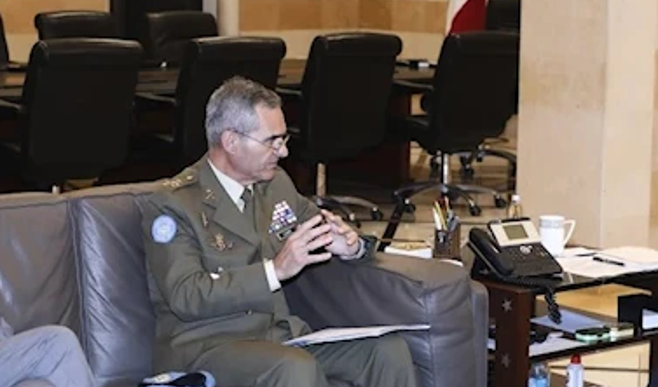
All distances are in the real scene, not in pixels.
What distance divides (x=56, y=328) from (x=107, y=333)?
750mm

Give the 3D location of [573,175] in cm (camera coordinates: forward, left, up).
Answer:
(711, -109, 8)

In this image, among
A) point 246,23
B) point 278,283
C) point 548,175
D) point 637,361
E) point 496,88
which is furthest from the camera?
point 246,23

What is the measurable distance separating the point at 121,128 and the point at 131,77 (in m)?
0.26

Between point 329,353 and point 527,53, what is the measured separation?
317cm

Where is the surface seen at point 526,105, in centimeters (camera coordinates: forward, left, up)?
(732, -90, 40)

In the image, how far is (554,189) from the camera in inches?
284

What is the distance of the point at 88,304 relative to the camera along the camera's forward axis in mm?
4447

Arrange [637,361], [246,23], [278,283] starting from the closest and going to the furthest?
[278,283] < [637,361] < [246,23]

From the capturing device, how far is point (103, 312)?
14.6 ft

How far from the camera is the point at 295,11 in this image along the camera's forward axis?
13.1m

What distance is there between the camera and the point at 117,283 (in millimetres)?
4474

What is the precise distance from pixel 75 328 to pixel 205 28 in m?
5.89

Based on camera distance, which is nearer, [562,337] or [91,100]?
[562,337]

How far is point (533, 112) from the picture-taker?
23.9 feet

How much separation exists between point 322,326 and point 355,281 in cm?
20

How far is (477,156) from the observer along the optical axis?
9.81m

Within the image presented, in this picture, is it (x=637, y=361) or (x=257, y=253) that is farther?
(x=637, y=361)

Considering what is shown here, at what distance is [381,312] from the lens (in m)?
4.52

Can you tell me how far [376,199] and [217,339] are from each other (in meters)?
5.34

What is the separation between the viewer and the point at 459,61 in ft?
28.6

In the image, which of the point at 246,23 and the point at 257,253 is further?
the point at 246,23

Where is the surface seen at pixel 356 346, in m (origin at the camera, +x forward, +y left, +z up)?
(4.37, -0.08, -0.42)
